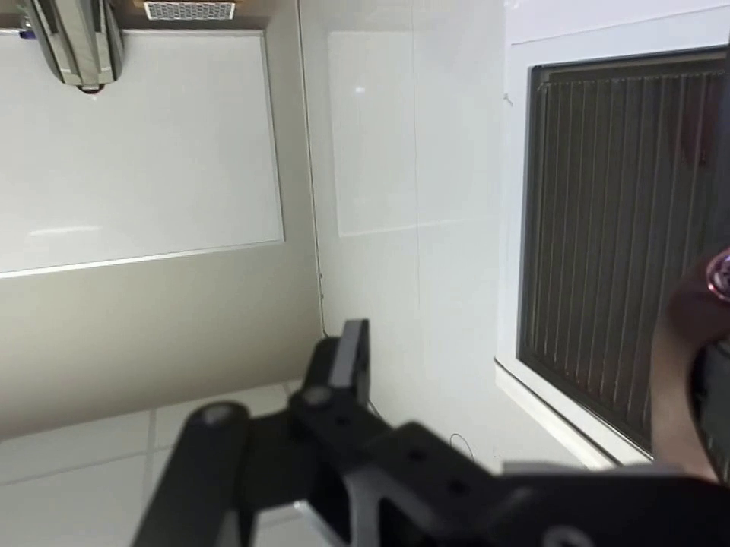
**How much distance separates the camera from point (90, 224)?**
2.44 meters

**How much distance separates the camera from point (169, 290)?**
2.59 meters

**How much distance separates the camera from point (214, 282)?**
2.64 meters

**How much distance separates the camera from point (268, 505)?**
0.12 meters

**How much distance separates the camera from point (596, 222)?**
0.31 meters

**How much distance separates the camera from point (685, 198)?**
0.25 meters

**From the camera, how far is point (179, 147)?**
2.46 meters

**Checking: how far is point (268, 505) from point (685, 198)?**
0.23 meters

